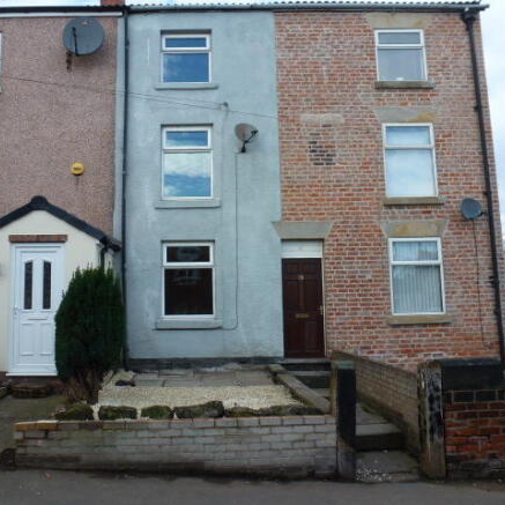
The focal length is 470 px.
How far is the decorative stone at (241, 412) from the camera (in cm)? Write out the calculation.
Edges: (224, 412), (257, 412)
Real size ≈ 33.9 cm
Size in the image = 257 - 224 = 33 px
Distance = focal length · real size / size in the image = 470 · 33.9 / 33 = 482.8 cm
